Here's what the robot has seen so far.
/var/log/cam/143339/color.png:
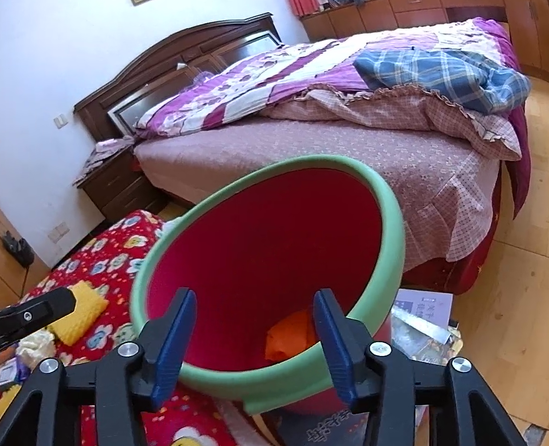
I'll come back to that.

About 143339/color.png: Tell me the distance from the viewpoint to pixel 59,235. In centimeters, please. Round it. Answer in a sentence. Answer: I'd say 170 cm.
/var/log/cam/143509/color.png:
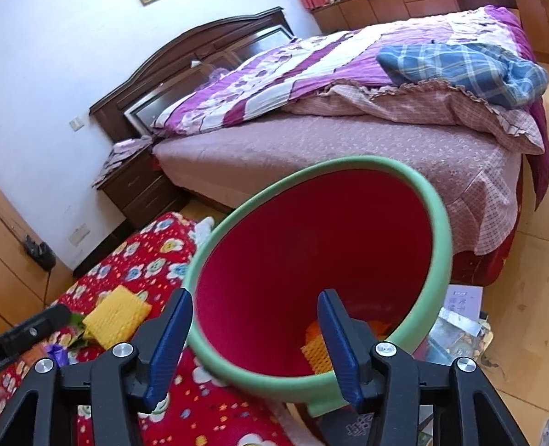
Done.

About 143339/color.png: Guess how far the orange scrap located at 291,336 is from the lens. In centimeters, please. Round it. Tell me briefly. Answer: 37 cm or so.
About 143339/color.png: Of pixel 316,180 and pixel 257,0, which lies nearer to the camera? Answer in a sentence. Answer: It looks like pixel 316,180 is nearer.
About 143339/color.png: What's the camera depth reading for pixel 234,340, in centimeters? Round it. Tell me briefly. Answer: 35 cm.
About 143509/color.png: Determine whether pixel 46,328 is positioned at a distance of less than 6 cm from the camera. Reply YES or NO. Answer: NO
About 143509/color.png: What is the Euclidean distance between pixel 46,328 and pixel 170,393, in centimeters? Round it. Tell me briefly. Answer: 12 cm
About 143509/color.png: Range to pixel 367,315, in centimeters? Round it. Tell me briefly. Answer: Maybe 40 cm.
